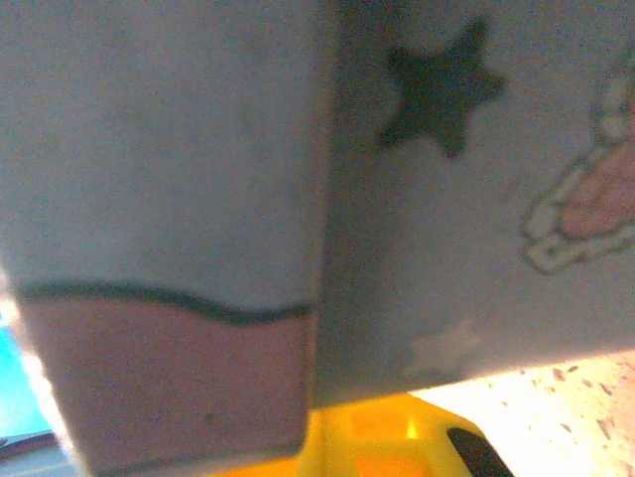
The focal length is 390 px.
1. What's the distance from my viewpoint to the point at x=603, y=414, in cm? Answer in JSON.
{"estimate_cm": 7.7}
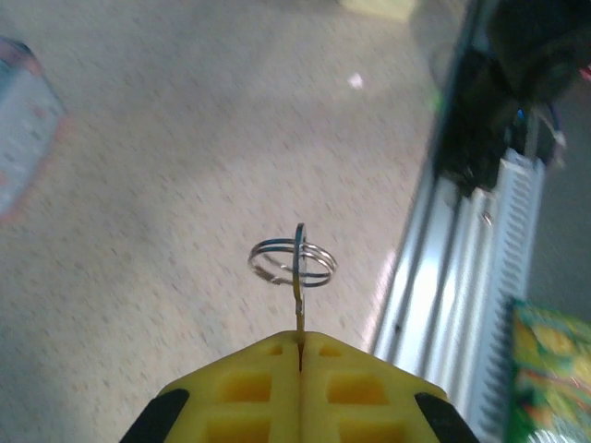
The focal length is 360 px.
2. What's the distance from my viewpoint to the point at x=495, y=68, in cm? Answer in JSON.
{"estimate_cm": 34.5}
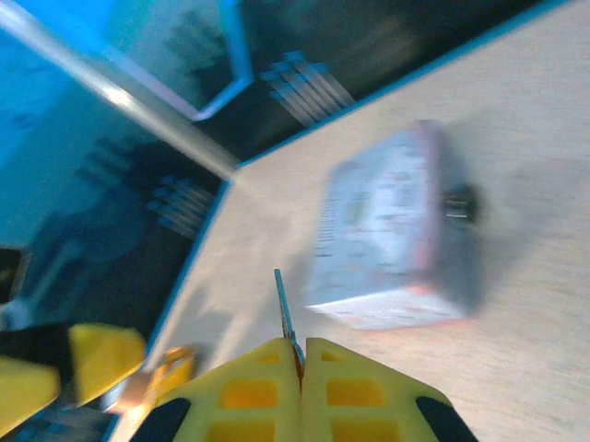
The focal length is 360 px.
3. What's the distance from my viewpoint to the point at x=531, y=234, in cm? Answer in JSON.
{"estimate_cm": 28.5}
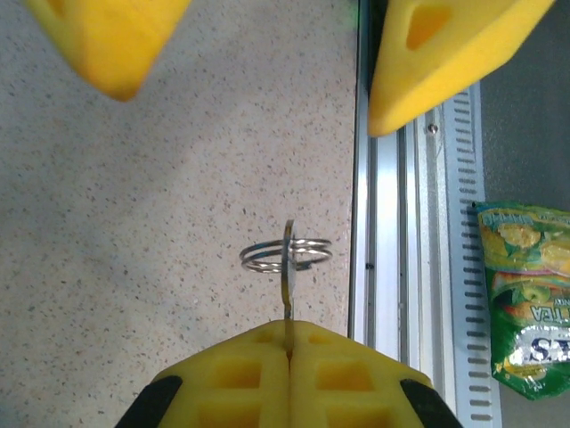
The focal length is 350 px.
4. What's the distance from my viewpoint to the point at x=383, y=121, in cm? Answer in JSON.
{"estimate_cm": 5.7}
